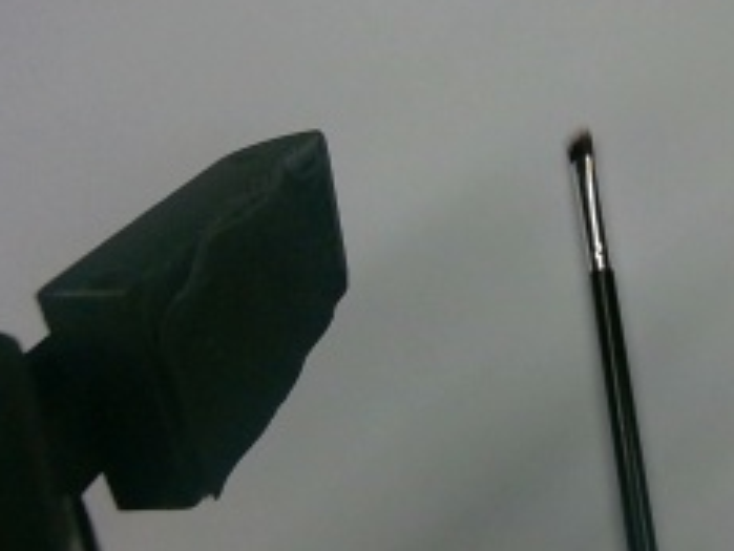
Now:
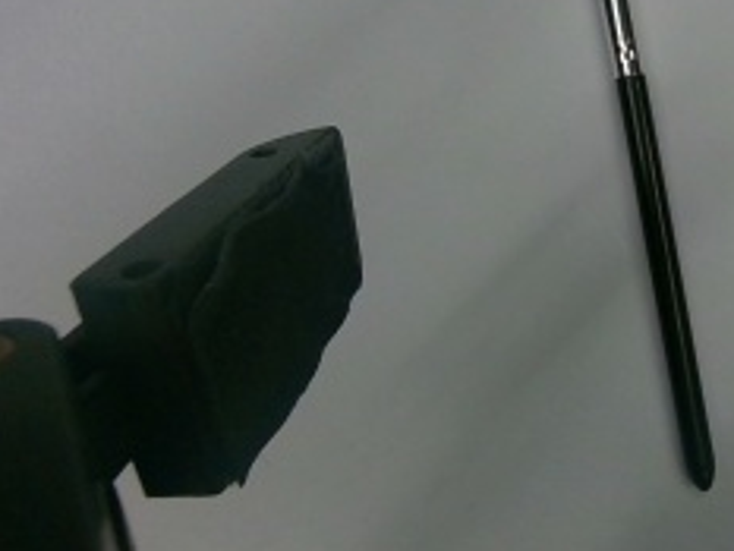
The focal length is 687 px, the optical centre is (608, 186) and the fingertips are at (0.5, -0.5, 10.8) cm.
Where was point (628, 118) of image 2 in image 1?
[598, 304]
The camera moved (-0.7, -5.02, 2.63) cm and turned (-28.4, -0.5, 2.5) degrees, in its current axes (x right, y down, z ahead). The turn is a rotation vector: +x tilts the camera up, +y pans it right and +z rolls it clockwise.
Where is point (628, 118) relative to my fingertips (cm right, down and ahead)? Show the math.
Match in image 1: (598, 304)
Lens distortion: small
Corrected for the turn = (598, 304) rotated by (28.4, 0.5, -2.5) degrees = (601, -46)
Shift in y = -46 − 118 = -164 px
Pixels from centre = -46 − 186 = -232 px
Depth = (focal length × move down − pixels from centre × move ahead) / shift = (687 × (-5.02) − (-232) × 2.63) / (-164) = (-3448.74 − (-610.16)) / (-164) = -2838.58 / (-164) = 17.3 cm
Right of the camera = (x − centre x) × depth / focal length = (628 − 608) × 17.3 / 687 = 0.5 cm
Down from the camera = (y − centre y) × depth / focal length = (118 − 186) × 17.3 / 687 = -1.7 cm
From the fingertips = (right, down, depth) − fingertips = (0.5, -1.7, 17.3) − (0.5, -0.5, 10.8) = (0.0, -1.2, 6.5) cm
Would the fingertips close on that exact spot? no
